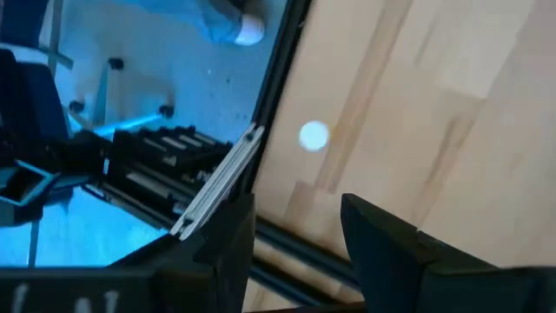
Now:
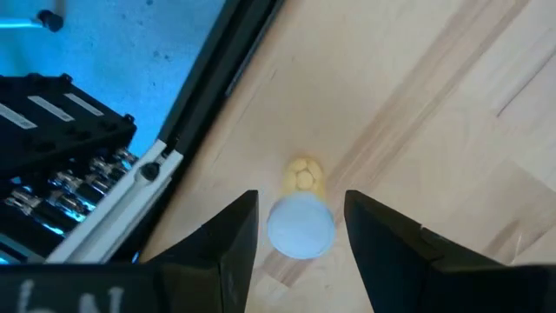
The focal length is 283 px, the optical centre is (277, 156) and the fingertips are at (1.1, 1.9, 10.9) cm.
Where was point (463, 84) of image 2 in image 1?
[393, 53]
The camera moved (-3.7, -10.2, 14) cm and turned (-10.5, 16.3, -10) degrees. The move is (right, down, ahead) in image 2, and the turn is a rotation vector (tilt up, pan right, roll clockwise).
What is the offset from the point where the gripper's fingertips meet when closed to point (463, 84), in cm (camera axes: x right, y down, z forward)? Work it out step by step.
Same point in image 1: (393, 53)
Lens distortion: small
Without the rotation = (393, 53) rotated by (10.5, -16.3, 10) degrees = (332, 17)
Disparity in x = 332 - 463 = -131 px
Pixels from centre = 332 - 277 = 55 px
Depth = (focal length × move right - pixels from centre × move ahead) / disparity = (283 × (-3.7) - 55 × 14) / (-131) = (-1047.1 - 770) / (-131) = -1817.1 / (-131) = 13.9 cm
Right of the camera ≈ 9.3 cm
Down from the camera ≈ -3.6 cm
Offset = (right, down, depth) - fingertips = (9.3, -3.6, 13.9) - (1.1, 1.9, 10.9) = (8.2, -5.5, 3.0) cm
Between the fingers? no
